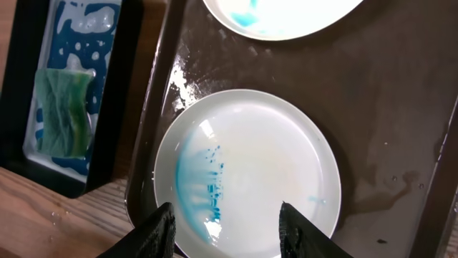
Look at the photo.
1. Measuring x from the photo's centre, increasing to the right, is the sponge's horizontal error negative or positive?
negative
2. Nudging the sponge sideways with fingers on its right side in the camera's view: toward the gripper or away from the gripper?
away from the gripper
